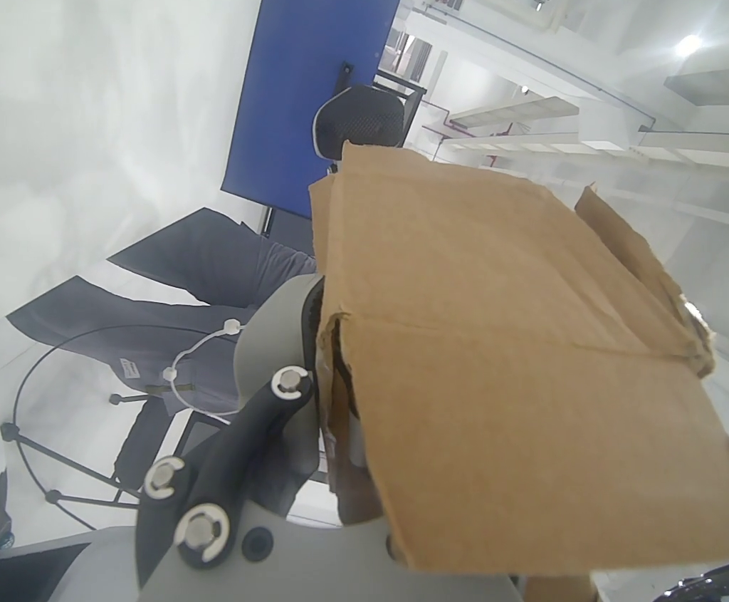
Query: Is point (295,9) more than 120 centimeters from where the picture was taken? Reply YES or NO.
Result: NO
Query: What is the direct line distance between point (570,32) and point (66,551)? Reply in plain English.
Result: Straight line: 796.8 centimeters.
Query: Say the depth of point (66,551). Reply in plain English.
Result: Looks like 37.0 centimeters.
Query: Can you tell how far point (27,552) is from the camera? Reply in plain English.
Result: 40.0 centimeters.
